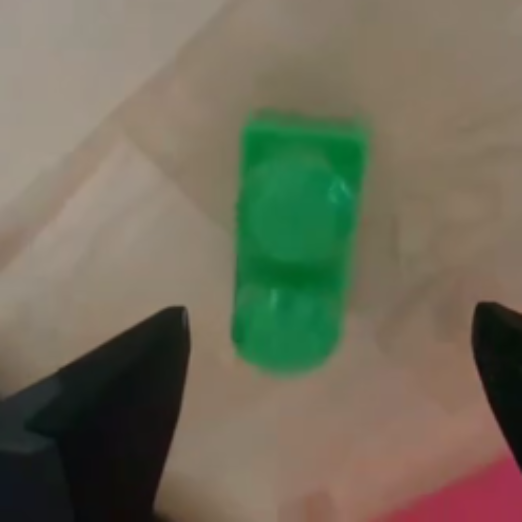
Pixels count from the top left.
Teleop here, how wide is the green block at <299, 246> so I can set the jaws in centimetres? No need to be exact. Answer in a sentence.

I'd estimate 3 centimetres.

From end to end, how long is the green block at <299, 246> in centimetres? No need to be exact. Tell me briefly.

Around 6 centimetres long.

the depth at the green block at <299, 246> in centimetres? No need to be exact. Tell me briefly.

11 centimetres, roughly.

